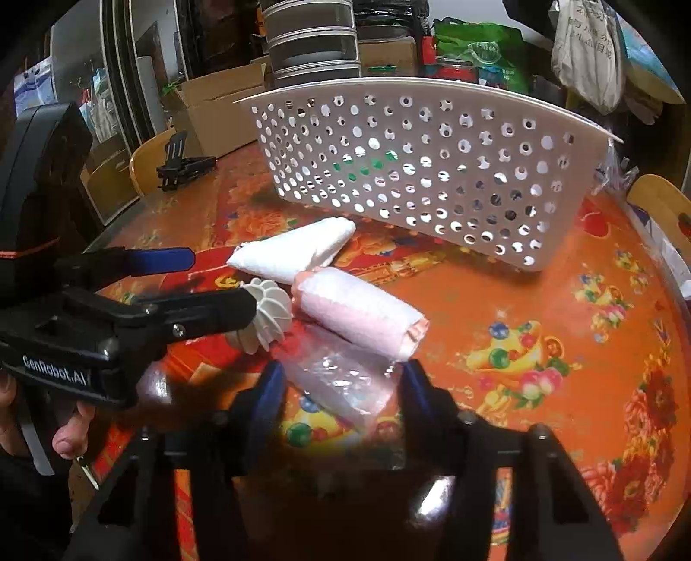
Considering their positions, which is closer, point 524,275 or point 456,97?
point 456,97

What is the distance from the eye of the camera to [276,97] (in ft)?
0.515

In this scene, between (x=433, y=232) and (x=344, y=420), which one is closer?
(x=344, y=420)

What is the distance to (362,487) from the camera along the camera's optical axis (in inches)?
3.91

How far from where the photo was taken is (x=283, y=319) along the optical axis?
14.1 cm

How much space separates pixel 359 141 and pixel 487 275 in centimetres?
13.2

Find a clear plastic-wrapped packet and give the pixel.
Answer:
[341, 380]

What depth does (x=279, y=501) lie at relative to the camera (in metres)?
0.097

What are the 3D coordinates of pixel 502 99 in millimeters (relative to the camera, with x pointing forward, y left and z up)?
(86, -80, 98)

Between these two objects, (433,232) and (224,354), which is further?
(433,232)

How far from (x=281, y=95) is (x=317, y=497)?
25.3cm

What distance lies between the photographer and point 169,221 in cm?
30.9

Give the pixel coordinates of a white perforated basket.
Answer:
(432, 173)

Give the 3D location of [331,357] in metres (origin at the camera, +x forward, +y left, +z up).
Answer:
(0.135, 0.005, -0.031)

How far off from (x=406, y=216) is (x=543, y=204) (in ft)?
0.334

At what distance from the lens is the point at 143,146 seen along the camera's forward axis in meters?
0.462

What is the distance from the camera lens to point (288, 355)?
14.0cm

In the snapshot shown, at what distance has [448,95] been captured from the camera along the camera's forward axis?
10.1 cm
